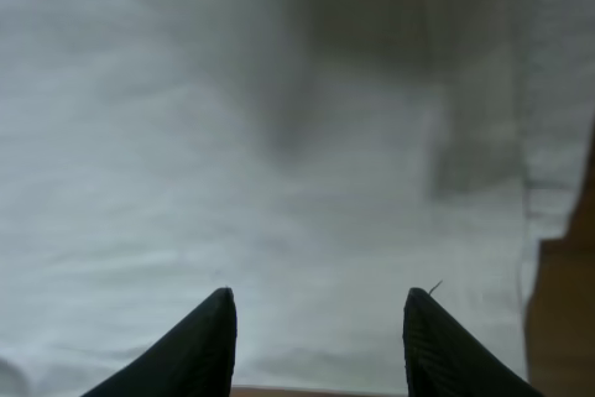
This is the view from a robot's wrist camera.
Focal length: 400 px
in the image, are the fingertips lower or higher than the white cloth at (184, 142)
lower
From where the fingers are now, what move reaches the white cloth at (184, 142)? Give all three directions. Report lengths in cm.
left by 4.2 cm, up by 2.8 cm and forward by 4.4 cm
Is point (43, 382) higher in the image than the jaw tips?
no
